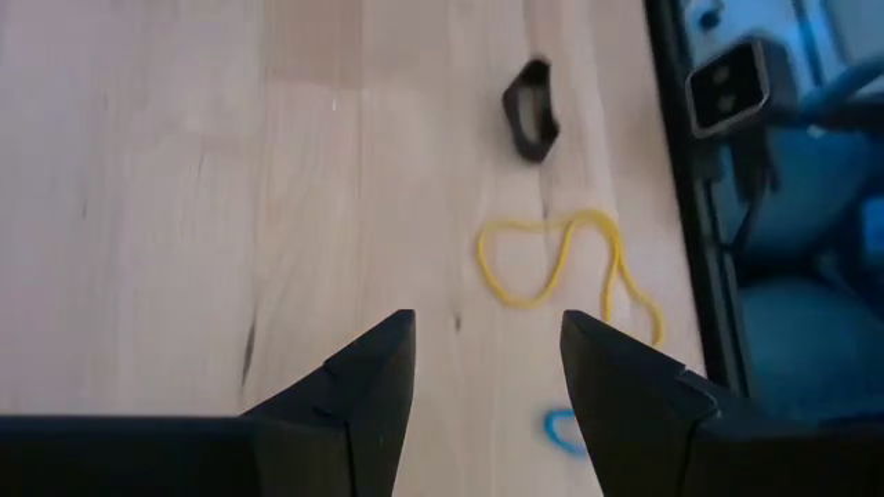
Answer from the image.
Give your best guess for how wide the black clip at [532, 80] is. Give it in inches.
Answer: 0.9 in.
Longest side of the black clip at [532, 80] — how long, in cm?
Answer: 4.9 cm.
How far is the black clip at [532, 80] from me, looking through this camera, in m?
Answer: 0.236 m.
